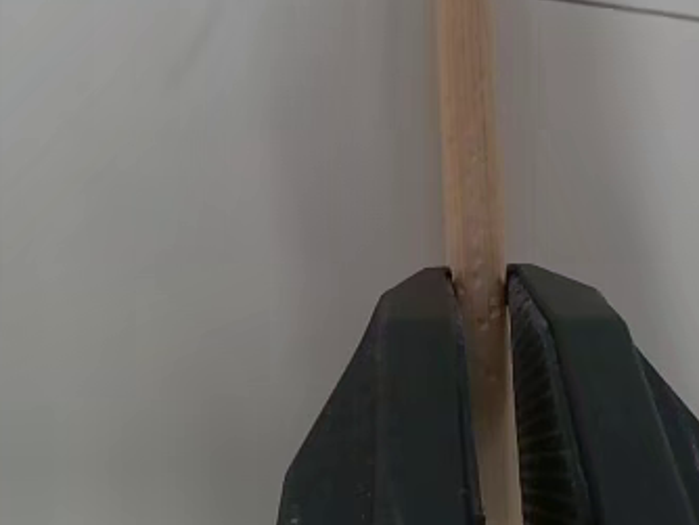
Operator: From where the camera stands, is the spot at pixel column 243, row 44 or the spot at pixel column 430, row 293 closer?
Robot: the spot at pixel column 430, row 293
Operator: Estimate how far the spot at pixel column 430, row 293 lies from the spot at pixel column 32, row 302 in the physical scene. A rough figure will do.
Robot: 5 centimetres
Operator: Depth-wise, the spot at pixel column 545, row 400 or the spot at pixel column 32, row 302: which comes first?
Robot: the spot at pixel column 545, row 400
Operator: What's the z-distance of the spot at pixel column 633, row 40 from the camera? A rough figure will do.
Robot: 13 centimetres
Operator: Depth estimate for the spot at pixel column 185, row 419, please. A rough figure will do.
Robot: 11 centimetres
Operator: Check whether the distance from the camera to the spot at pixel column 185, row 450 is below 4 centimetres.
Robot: no
